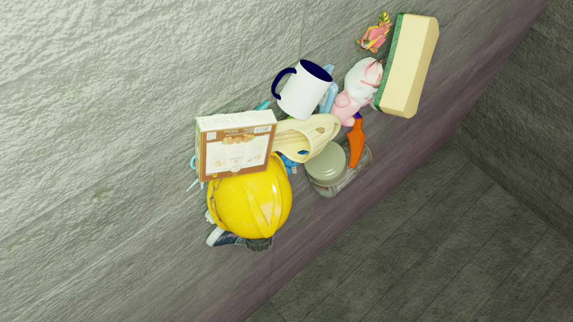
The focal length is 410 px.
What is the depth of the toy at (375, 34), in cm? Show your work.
Opposite edges: (389, 19), (358, 52)
Real span ≈ 10.4 cm
Span in pixels = √((389 − 358)² + (52 − 19)²) = 45 px
Depth = focal length × real span / span in pixels = 410 × 10.4 / 45 = 94.8 cm
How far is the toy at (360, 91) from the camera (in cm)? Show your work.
Opposite edges: (375, 58), (345, 126)
Real span ≈ 19.1 cm
Span in pixels = √((375 − 345)² + (126 − 58)²) = 74 px
Depth = focal length × real span / span in pixels = 410 × 19.1 / 74 = 105.8 cm
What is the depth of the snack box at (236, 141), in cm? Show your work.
Opposite edges: (195, 144), (272, 144)
Real span ≈ 14.8 cm
Span in pixels = 272 − 195 = 77 px
Depth = focal length × real span / span in pixels = 410 × 14.8 / 77 = 78.8 cm
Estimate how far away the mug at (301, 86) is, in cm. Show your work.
Opposite edges: (316, 64), (285, 112)
Real span ≈ 11.8 cm
Span in pixels = √((316 − 285)² + (112 − 64)²) = 57 px
Depth = focal length × real span / span in pixels = 410 × 11.8 / 57 = 84.9 cm
